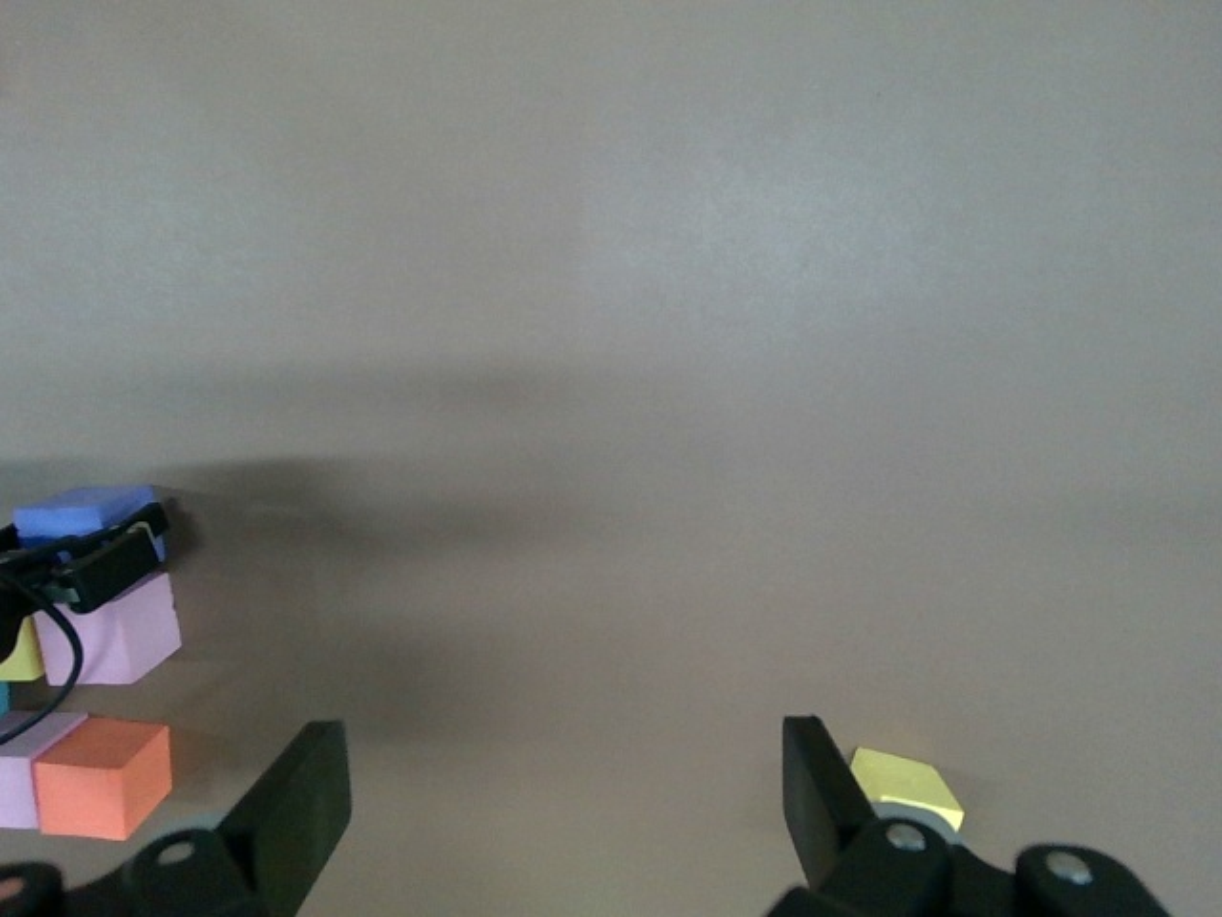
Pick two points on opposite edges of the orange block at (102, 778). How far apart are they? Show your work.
True size ≈ 8.6 cm
Edges: (102, 719), (102, 837)
Size in pixels = 837 − 719 = 118 px
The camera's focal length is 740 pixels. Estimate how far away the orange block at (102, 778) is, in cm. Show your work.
Depth = focal length × true size / size in pixels = 740 × 8.6 / 118 = 53.9 cm
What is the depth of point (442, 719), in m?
0.58
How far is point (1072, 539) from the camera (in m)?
0.53
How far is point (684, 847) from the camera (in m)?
0.60
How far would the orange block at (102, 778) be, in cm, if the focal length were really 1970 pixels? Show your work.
Depth = focal length × true size / size in pixels = 1970 × 8.6 / 118 = 143.6 cm
